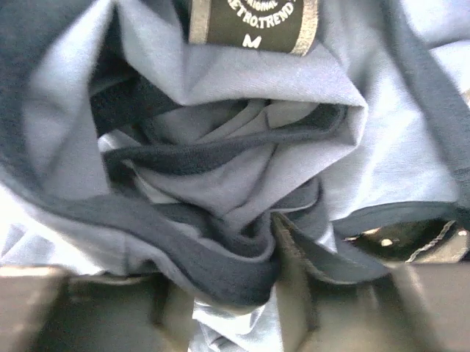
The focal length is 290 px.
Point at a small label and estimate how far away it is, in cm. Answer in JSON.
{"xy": [281, 26], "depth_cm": 9.8}
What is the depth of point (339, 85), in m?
0.11
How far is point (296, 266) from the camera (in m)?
0.08
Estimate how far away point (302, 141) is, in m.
0.12
